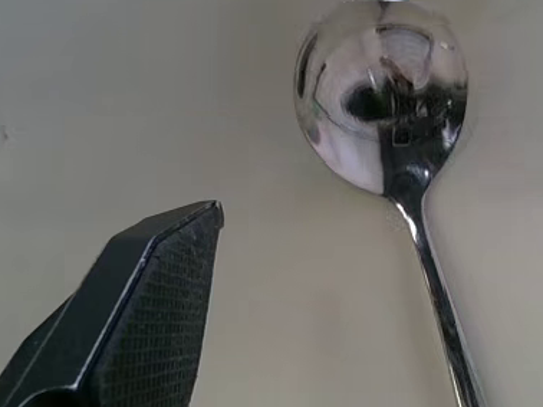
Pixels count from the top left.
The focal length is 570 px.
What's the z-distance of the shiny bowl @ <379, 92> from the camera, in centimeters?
13.8 centimetres or so.
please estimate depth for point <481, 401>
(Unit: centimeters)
12.6 centimetres, roughly.
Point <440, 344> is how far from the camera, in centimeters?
I'd say 13.3 centimetres.
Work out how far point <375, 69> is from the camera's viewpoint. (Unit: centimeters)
Roughly 13.9 centimetres from the viewpoint.
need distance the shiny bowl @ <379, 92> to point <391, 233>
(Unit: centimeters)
About 3.6 centimetres, straight-line.
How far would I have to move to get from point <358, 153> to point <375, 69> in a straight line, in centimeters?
That's roughly 2.1 centimetres.
